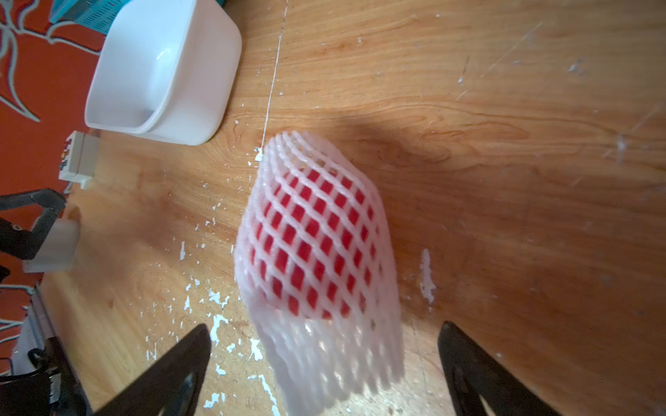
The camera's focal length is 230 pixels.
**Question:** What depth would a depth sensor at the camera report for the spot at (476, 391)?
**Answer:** approximately 8.0 cm

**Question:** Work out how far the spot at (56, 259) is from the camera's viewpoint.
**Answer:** approximately 42.1 cm

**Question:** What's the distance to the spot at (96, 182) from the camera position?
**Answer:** approximately 44.7 cm

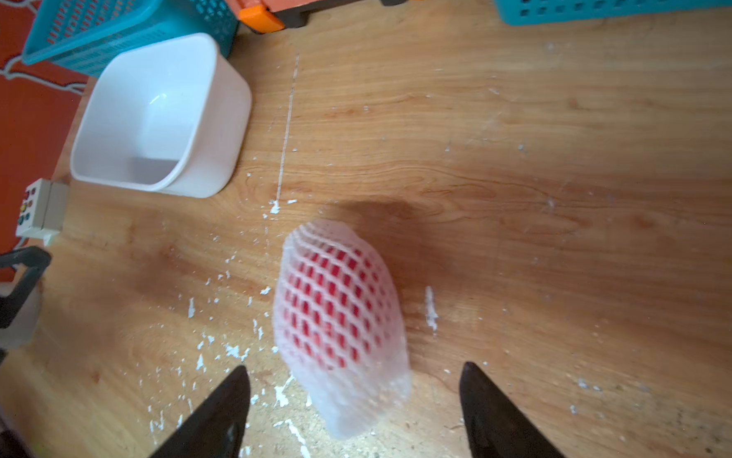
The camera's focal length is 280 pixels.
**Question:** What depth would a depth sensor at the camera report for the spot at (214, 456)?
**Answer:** approximately 7.4 cm

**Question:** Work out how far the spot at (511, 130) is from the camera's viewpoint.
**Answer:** approximately 20.8 cm

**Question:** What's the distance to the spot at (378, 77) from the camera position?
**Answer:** approximately 26.4 cm

